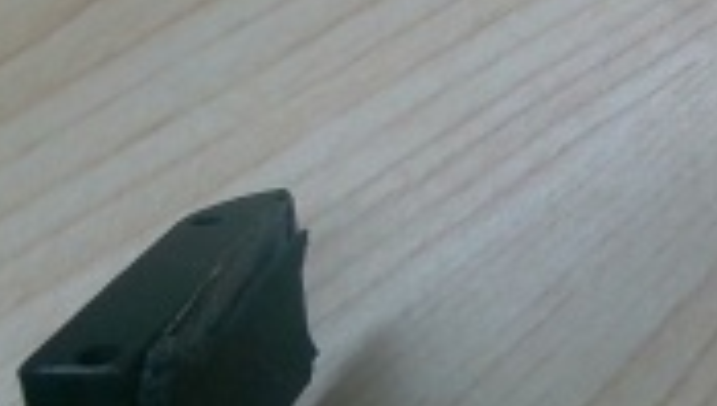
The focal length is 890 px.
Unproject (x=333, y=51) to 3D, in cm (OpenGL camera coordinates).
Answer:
(-0.3, 2.2, -13.5)

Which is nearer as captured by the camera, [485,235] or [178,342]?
[178,342]

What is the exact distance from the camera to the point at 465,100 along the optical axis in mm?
125

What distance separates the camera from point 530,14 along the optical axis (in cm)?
12.8

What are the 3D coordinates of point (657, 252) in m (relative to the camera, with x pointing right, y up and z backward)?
(0.038, -0.006, -0.108)

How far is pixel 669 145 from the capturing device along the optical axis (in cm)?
11.4

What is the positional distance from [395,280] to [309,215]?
0.016m

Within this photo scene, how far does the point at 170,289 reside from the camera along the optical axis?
8.0 cm

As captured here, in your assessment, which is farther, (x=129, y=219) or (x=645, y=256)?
(x=129, y=219)

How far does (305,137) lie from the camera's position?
0.130 metres

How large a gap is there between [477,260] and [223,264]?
41 millimetres

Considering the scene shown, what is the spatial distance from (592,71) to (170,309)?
0.232 feet

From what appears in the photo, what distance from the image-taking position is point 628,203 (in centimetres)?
11.2

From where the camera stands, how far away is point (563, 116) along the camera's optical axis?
12.0 centimetres

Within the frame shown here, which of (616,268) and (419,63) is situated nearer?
(616,268)

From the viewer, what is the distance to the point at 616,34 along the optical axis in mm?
123

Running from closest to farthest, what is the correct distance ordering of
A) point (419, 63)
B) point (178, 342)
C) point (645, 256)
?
point (178, 342), point (645, 256), point (419, 63)

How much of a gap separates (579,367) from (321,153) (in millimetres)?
47

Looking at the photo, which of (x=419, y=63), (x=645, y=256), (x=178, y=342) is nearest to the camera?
(x=178, y=342)

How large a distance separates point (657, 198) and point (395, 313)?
0.121ft

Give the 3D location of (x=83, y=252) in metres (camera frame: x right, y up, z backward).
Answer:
(-0.036, -0.007, -0.131)

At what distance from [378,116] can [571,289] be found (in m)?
0.037

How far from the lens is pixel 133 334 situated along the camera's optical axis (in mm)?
73
